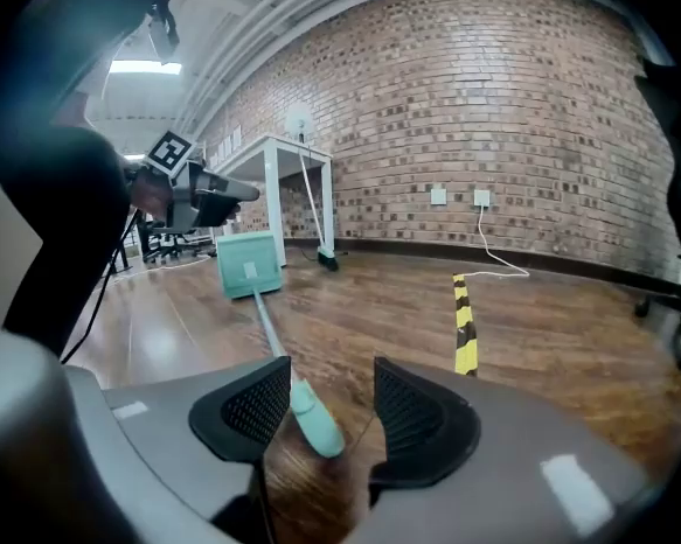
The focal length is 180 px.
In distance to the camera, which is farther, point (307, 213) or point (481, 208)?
point (307, 213)

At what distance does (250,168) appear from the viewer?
110.7 centimetres

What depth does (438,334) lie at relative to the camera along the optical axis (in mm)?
362

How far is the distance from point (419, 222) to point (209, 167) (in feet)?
11.223

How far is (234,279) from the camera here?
2.001 ft

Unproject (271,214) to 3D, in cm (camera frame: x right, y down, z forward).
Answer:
(-37.8, -32.1, 91.2)

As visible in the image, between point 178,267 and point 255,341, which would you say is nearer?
point 255,341

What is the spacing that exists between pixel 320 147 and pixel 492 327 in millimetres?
1561

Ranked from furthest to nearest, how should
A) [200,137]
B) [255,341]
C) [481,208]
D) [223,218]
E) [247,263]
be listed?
1. [200,137]
2. [481,208]
3. [247,263]
4. [255,341]
5. [223,218]

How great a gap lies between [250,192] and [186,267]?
1.480 metres

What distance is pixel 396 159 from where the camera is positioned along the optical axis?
1.017 metres

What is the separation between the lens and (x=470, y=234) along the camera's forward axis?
35.98 inches

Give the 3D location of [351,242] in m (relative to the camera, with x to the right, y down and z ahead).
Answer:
(0.082, -0.230, 1.354)

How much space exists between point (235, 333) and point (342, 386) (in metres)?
0.312

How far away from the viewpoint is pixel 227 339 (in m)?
0.374

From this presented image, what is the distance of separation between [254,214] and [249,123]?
1156 millimetres

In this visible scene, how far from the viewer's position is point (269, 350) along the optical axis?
0.341 meters

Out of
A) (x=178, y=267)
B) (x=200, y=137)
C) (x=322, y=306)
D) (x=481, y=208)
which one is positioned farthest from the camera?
(x=200, y=137)

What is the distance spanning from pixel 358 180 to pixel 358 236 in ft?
1.348

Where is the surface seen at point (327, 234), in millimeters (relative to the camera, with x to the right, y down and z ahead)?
(-99, -297, 1361)

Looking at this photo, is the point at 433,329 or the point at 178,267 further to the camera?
the point at 178,267

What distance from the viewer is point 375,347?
0.344 metres

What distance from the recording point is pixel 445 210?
0.957 meters
